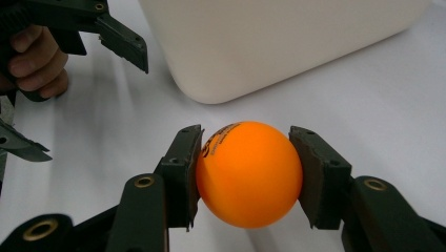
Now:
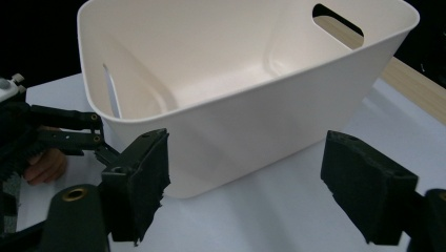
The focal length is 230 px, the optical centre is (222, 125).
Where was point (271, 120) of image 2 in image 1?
out of view
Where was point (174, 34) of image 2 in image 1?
out of view
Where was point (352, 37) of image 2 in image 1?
out of view
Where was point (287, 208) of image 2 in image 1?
[354, 112]
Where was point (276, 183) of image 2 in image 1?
[333, 87]
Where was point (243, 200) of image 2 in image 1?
[293, 106]
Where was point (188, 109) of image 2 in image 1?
out of view
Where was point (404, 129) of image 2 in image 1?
out of view
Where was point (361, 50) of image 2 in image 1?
out of view
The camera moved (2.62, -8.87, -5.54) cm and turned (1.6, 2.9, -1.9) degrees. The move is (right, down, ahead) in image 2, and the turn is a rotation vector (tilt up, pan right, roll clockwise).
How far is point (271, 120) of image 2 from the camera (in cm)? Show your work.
In image 1: out of view, so can't triangulate
Estimated depth ≈ 17.9 cm
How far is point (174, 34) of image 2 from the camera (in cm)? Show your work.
In image 1: out of view, so can't triangulate
Estimated depth ≈ 28.2 cm
